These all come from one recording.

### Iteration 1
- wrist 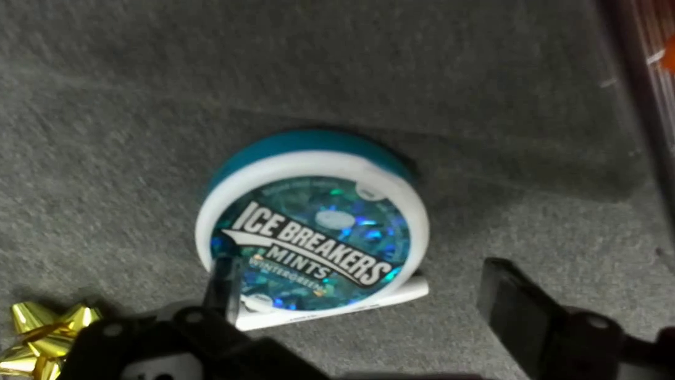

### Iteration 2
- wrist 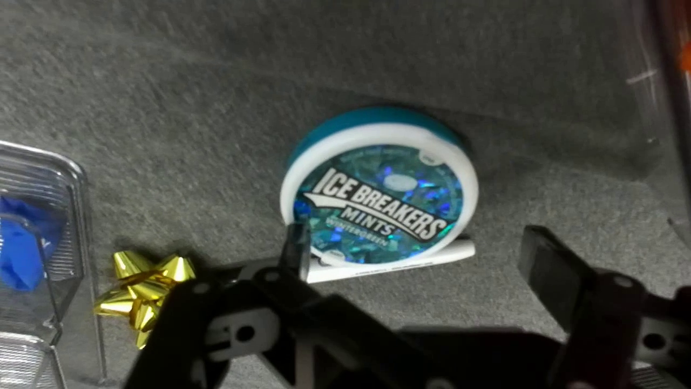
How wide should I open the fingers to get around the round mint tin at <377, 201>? About 0.076 m
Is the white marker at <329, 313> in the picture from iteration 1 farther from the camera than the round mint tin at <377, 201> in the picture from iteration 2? Yes
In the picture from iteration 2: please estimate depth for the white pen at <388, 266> About 0.188 m
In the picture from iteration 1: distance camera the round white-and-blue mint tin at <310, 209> About 0.145 m
